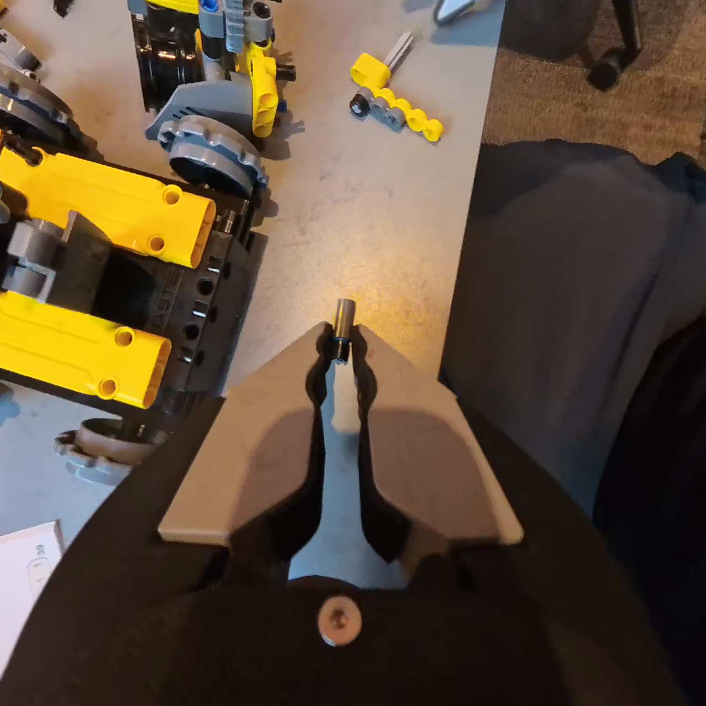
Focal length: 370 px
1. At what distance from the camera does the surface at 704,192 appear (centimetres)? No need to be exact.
26 cm from the camera.
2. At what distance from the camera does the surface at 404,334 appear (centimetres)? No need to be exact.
15 cm from the camera.
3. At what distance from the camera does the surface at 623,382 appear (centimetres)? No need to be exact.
24 cm from the camera.
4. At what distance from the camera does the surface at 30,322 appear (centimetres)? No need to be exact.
12 cm from the camera.
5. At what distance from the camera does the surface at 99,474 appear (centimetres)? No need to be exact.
11 cm from the camera.
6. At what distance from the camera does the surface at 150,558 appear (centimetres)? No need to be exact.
6 cm from the camera.
